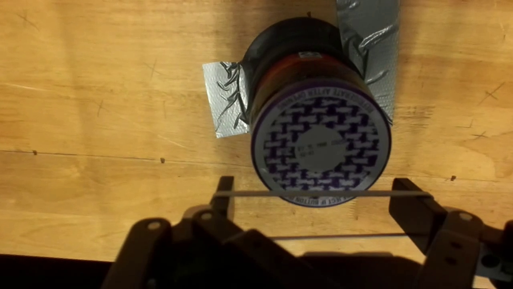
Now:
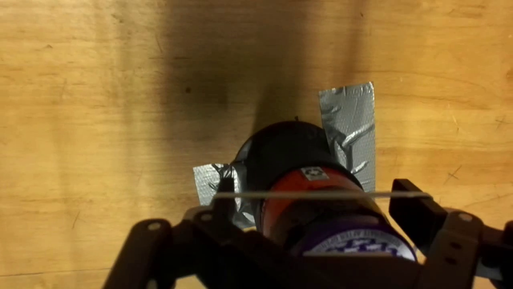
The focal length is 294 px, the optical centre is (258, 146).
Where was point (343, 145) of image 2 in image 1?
[359, 48]
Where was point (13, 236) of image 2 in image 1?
[51, 118]
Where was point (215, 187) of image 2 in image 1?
[223, 86]
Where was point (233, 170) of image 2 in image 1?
[240, 69]
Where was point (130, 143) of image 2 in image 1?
[143, 34]
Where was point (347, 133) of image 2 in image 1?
[365, 34]
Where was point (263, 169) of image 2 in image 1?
[262, 58]
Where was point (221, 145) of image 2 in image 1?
[230, 41]
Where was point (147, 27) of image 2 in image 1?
out of view
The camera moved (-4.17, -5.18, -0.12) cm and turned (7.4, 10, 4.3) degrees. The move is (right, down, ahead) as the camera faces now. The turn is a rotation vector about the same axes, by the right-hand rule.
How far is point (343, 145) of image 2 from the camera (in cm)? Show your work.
Same point in image 1: (359, 48)
Lens distortion: small
Corrected for the turn = (359, 48) rotated by (-7.4, -10, -4.3) degrees = (296, 87)
Disparity in y = 87 − 145 = -58 px
Pixels from centre = 87 − 146 = -59 px
Depth = (focal length × move down − pixels from centre × move ahead) ÷ disparity = (294 × (-5.18) − (-59) × (-0.12)) ÷ (-58) = (-1522.92 − 7.08) ÷ (-58) = -1530 ÷ (-58) = 26.4 cm
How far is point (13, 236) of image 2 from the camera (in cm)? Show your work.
Same point in image 1: (51, 118)
Lens distortion: small
Corrected for the turn = (51, 118) rotated by (-7.4, -10, -4.3) degrees = (-38, 175)
Disparity in y = 175 − 236 = -61 px
Pixels from centre = 175 − 146 = 29 px
Depth = (focal length × move down − pixels from centre × move ahead) ÷ disparity = (294 × (-5.18) − 29 × (-0.12)) ÷ (-61) = (-1522.92 − (-3.48)) ÷ (-61) = -1519.44 ÷ (-61) = 24.9 cm
